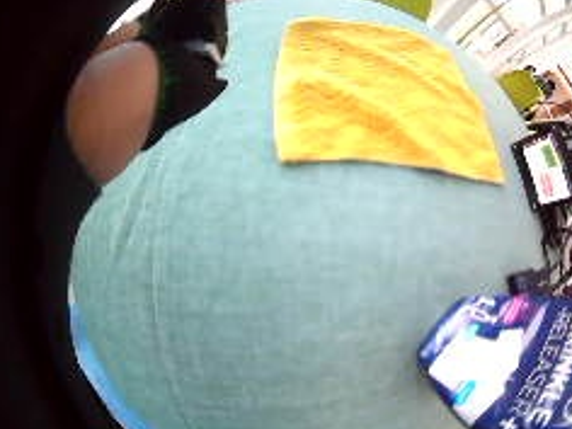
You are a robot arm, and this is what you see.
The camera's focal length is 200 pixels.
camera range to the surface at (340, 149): 5.8 inches
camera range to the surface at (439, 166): 5.7 inches
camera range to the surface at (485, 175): 5.6 inches
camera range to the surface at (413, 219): 5.3 inches
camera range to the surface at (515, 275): 4.1 inches
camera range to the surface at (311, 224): 5.3 inches
